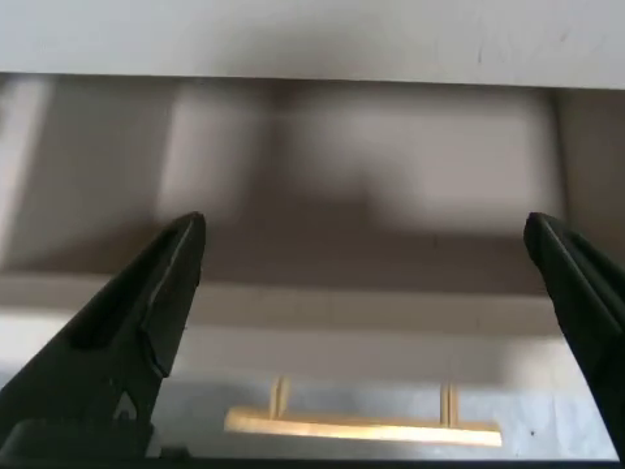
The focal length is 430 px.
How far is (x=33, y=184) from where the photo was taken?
0.225 metres

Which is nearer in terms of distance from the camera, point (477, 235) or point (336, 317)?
point (336, 317)

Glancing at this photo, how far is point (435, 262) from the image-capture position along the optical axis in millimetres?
343

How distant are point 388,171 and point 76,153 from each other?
226 millimetres

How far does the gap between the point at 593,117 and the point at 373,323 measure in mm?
235

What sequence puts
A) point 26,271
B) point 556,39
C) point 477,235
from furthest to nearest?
point 477,235
point 26,271
point 556,39

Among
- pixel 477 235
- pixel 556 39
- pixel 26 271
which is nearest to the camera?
pixel 556 39

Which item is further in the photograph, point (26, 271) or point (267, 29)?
point (26, 271)

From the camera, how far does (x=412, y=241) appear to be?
34.8cm

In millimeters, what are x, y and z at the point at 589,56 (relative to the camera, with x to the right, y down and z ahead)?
(97, -62, 144)

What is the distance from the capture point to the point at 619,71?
0.151 m

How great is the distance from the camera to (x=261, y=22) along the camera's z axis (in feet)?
0.448

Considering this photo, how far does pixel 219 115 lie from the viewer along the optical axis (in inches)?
14.64

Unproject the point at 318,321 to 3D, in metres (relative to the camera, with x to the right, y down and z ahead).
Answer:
(0.003, 0.037, 0.181)

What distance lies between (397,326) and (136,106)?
0.246 meters

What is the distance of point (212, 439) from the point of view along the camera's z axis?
30.7cm

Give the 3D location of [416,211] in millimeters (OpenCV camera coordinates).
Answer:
(87, -19, 352)

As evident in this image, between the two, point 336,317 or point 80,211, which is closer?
point 336,317

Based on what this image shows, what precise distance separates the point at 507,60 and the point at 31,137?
0.223 m

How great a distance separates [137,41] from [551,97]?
32.4cm

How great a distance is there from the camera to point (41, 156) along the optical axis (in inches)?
8.98

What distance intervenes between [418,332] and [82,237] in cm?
20.5

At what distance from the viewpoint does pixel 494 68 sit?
6.00 inches
